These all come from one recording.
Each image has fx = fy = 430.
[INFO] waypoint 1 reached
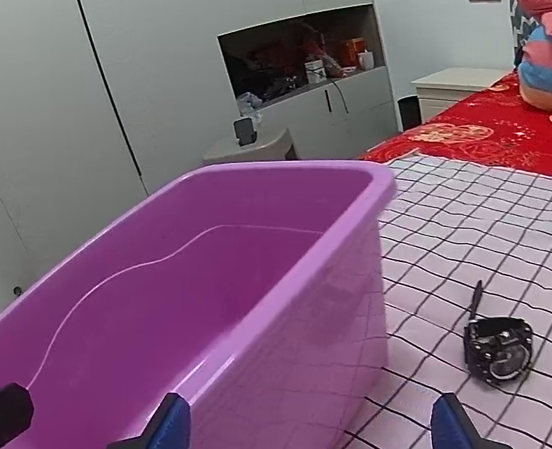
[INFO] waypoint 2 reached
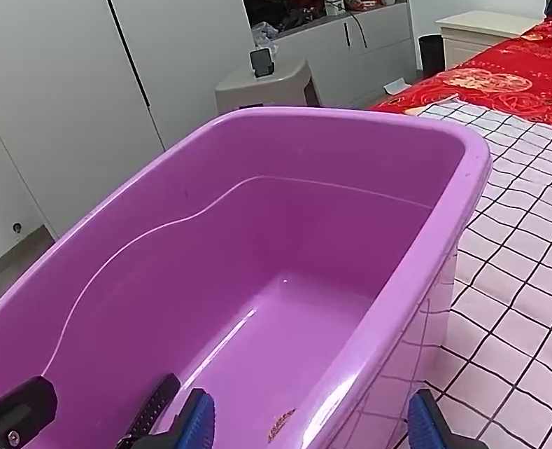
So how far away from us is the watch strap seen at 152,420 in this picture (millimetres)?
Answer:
About 346 mm.
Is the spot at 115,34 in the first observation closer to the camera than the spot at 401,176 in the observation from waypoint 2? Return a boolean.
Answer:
False
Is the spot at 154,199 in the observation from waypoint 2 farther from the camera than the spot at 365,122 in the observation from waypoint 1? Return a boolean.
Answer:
False
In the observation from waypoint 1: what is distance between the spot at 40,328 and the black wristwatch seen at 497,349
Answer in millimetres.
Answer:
About 395 mm.
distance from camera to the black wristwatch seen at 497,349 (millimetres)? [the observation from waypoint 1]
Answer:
About 313 mm.
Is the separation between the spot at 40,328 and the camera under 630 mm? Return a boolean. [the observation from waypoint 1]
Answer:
True
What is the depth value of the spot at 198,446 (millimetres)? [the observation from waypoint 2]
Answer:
About 99 mm.
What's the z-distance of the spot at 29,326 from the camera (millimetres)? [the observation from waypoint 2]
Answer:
About 272 mm.
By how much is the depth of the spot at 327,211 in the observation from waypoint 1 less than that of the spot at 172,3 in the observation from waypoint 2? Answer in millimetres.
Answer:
997 mm.
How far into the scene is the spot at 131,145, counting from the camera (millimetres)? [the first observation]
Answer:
About 1535 mm.
